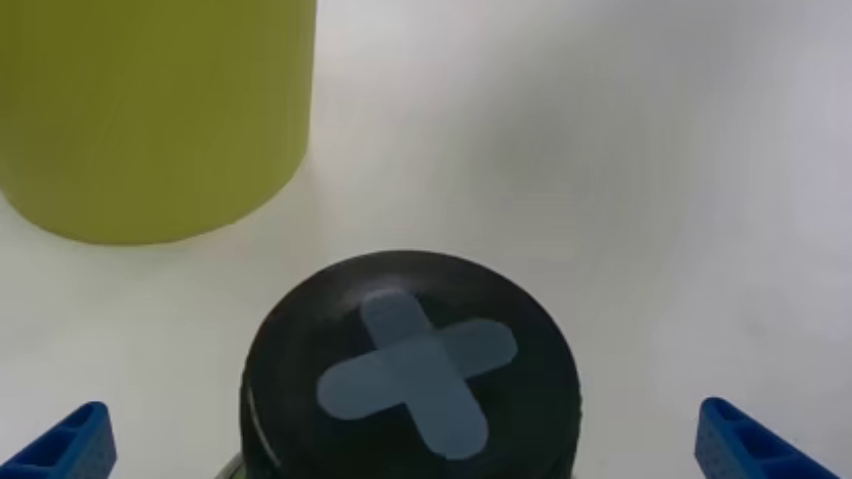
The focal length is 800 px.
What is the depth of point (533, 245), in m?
0.372
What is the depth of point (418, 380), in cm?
6.8
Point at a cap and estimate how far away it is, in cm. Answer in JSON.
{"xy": [394, 447], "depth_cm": 6.4}
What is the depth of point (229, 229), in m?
0.372
